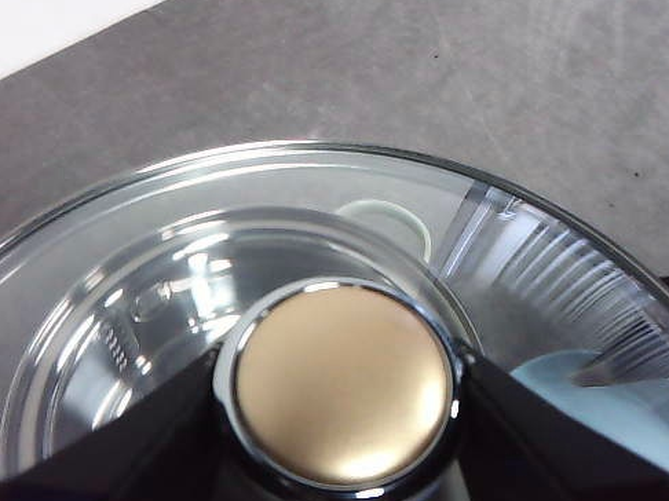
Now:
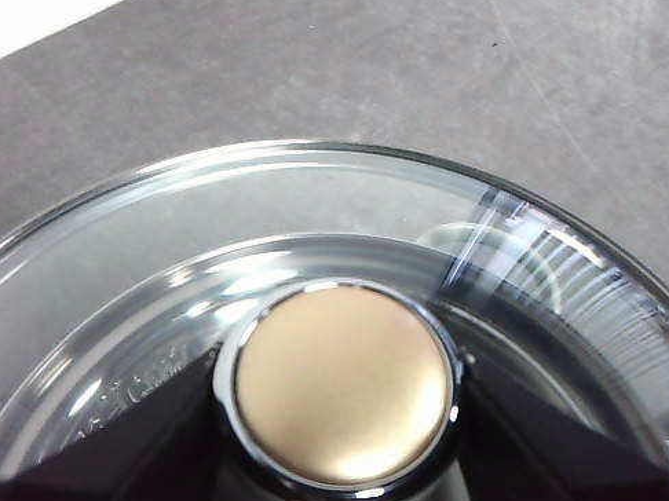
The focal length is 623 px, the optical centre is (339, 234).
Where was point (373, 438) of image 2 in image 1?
moved
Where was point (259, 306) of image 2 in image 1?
moved
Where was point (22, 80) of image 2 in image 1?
[43, 86]
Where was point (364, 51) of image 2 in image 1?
[326, 62]
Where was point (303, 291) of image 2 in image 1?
moved
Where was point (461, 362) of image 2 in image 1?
on the gripper
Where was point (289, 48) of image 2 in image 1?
[264, 60]
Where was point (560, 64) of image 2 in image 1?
[490, 73]
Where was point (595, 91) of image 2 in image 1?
[516, 96]
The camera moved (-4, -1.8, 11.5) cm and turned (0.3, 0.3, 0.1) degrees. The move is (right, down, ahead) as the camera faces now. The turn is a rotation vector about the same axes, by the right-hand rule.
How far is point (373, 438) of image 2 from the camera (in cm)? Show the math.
Same point in image 1: it moved, so can't triangulate
Depth by eye ≈ 9.4 cm
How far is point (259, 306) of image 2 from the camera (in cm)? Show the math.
Same point in image 1: it moved, so can't triangulate
Depth by eye ≈ 11.1 cm
